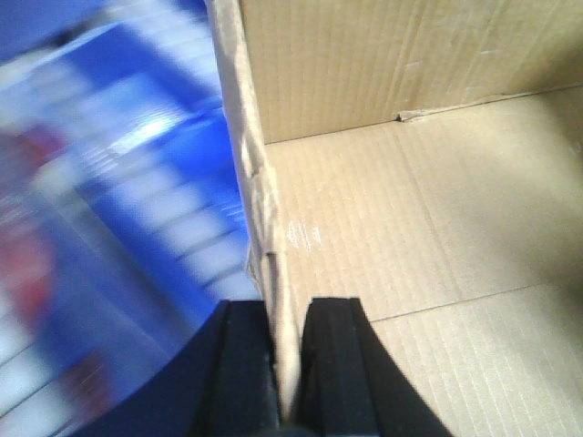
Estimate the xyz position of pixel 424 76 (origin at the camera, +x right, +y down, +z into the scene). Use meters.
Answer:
(0.099, -0.084, 0.309)

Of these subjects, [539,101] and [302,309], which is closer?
[302,309]

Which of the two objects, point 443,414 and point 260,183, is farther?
point 443,414

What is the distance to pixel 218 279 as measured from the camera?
370 millimetres

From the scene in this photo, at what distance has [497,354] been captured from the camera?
10.67 inches

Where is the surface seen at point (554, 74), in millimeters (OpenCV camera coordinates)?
(207, -94, 341)

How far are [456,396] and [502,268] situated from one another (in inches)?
3.46

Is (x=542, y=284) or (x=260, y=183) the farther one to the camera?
(x=542, y=284)

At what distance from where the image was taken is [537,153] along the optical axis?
0.337m

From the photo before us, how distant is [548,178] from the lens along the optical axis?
32.8cm

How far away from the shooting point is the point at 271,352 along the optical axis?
91 millimetres

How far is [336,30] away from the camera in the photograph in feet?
0.846

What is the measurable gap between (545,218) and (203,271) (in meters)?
0.258

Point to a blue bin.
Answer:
(128,201)

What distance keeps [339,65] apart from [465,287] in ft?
0.533

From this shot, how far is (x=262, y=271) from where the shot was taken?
10.3 cm

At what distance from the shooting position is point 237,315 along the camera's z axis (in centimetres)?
10.0

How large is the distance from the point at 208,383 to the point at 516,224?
11.51 inches
